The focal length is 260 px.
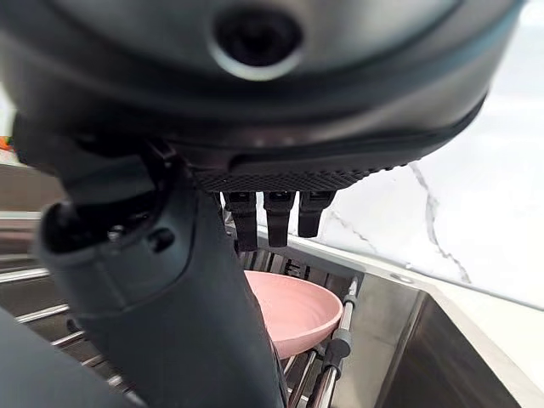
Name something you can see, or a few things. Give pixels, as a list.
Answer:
- sink rack (342, 342)

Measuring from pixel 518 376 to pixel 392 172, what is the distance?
1.172 ft

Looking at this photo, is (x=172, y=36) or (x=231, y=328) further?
(x=231, y=328)

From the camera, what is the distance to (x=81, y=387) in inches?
3.50

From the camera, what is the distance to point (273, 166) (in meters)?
0.07

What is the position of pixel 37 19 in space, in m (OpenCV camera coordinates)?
(-0.038, -0.032, 0.040)

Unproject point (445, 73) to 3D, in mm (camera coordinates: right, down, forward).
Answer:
(34, -27, 50)

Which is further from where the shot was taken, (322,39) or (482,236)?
(482,236)

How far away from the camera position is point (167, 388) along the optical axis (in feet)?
0.21

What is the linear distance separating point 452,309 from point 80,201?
1.116 ft

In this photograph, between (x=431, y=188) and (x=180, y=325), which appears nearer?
(x=180, y=325)

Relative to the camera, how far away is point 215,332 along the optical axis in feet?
0.22

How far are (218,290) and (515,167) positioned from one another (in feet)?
1.69

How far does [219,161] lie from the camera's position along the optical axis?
61 mm

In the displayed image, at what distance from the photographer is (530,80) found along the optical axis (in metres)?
0.37

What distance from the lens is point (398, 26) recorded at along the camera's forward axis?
4.3 cm

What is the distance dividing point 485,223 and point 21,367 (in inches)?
21.40

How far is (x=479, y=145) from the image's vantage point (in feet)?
1.34
